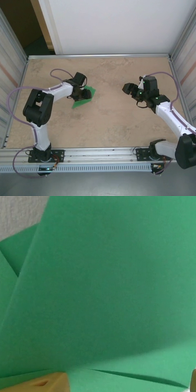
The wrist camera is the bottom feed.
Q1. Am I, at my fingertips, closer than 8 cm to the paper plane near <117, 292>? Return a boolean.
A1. true

